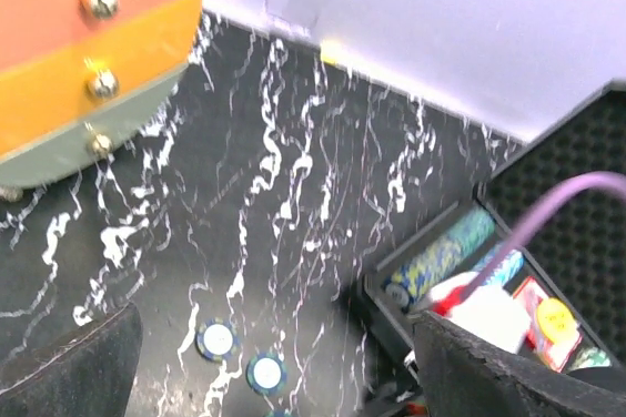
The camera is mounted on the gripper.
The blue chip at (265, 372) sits 32.6cm from the gripper's fingertips.
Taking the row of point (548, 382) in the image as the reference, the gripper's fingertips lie above it.
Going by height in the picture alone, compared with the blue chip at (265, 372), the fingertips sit higher.
